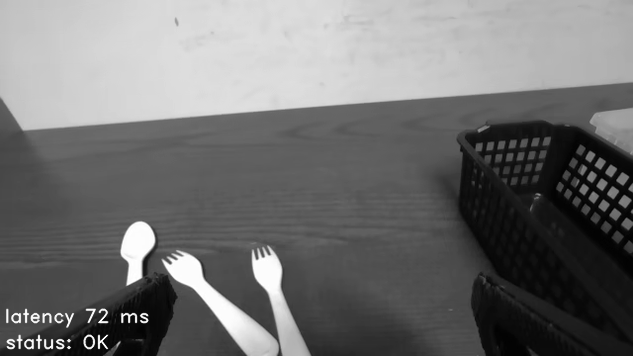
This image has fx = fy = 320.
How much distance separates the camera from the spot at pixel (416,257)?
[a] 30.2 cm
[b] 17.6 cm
a

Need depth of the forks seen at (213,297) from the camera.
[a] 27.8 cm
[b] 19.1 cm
a

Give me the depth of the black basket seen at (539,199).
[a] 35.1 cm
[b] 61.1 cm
a

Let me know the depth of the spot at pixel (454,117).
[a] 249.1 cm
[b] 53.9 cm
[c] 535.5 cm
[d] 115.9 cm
b

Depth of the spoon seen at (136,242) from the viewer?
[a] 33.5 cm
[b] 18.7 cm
a

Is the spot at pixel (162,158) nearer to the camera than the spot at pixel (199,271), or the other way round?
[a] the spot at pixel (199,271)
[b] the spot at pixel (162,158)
a

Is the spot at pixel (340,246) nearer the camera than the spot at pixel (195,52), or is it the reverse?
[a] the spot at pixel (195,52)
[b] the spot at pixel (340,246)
b

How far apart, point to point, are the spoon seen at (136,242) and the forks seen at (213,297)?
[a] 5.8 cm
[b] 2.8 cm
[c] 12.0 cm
c

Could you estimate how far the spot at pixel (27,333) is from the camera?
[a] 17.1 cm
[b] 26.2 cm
b

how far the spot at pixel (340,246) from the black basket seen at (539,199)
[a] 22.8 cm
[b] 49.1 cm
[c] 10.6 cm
a

